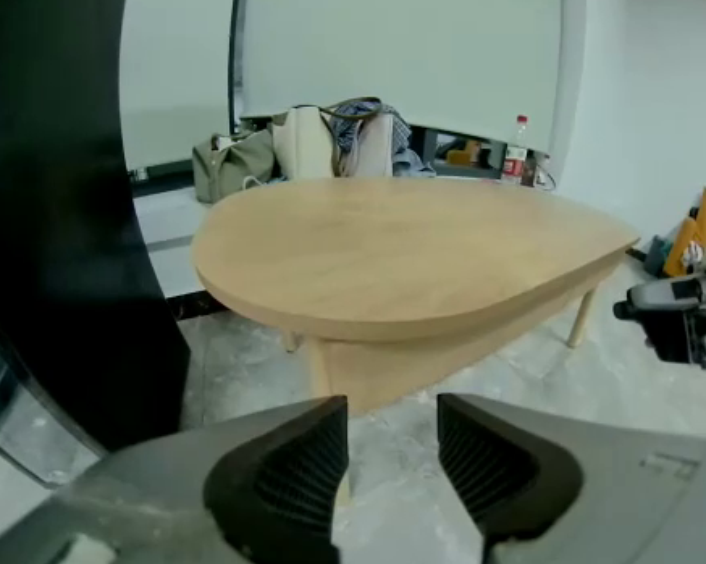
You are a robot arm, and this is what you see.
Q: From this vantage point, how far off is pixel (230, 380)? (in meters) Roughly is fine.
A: Approximately 0.58 meters.
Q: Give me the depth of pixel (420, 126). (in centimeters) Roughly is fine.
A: Depth: 94 centimeters.
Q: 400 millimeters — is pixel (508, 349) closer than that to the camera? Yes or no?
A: no
